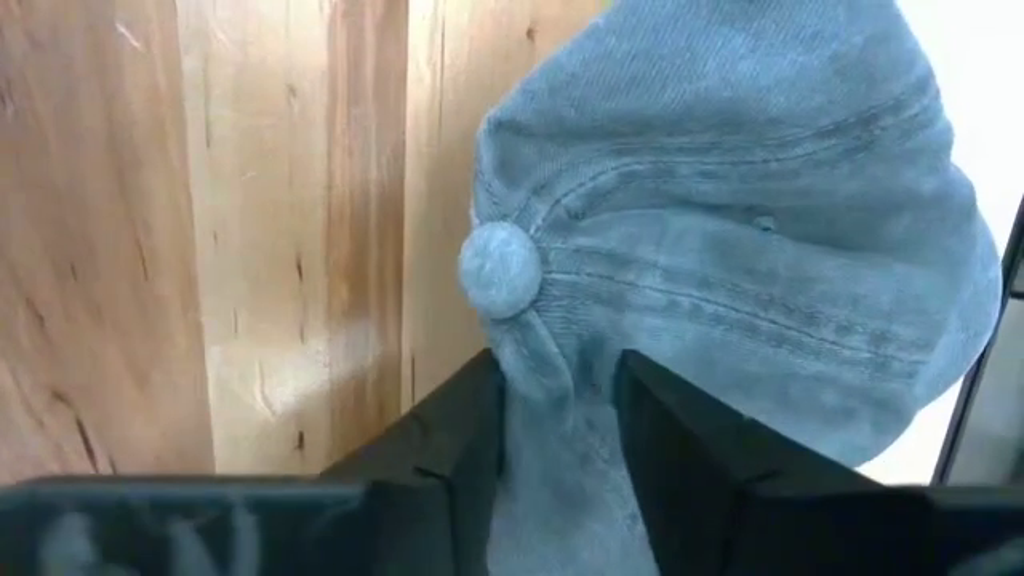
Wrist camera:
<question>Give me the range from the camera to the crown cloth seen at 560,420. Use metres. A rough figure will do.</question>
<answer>Approximately 0.10 metres.</answer>
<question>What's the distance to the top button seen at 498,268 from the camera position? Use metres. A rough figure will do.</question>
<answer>Approximately 0.09 metres.</answer>
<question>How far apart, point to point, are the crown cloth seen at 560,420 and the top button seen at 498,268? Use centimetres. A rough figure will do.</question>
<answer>Approximately 3 centimetres.</answer>
